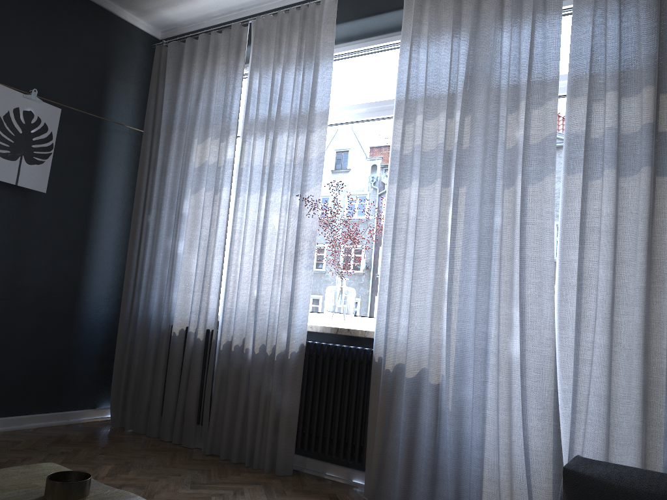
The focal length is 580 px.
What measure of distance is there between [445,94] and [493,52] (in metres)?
0.31

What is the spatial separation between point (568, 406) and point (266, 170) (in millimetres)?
2106

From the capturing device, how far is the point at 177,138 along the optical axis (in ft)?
13.2

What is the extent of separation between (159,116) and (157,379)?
188cm

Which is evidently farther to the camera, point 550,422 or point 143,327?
point 143,327

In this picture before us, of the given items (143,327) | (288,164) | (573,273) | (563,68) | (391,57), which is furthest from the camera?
(143,327)

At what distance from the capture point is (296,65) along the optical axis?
3.48 meters

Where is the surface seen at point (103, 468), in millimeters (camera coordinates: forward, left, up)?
(3012, 1197, -1091)

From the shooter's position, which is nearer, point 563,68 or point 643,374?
point 643,374

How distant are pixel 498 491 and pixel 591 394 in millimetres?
582

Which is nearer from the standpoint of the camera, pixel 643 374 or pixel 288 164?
pixel 643 374

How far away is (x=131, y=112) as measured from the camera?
14.3 ft

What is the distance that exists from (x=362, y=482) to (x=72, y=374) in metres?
2.21

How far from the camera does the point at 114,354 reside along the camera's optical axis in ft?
14.1

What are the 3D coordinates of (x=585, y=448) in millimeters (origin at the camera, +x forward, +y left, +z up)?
(2398, -1048, -785)

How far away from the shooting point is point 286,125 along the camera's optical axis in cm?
352

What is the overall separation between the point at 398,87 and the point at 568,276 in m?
1.36

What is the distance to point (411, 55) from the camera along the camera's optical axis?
305cm

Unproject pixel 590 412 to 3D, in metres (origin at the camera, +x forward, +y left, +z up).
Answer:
(2.41, -1.07, -0.64)

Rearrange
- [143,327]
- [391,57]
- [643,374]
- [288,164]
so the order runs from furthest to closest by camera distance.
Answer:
[143,327] → [391,57] → [288,164] → [643,374]

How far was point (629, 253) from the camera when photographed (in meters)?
2.38

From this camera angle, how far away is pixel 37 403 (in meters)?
3.81

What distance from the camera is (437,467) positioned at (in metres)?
2.71
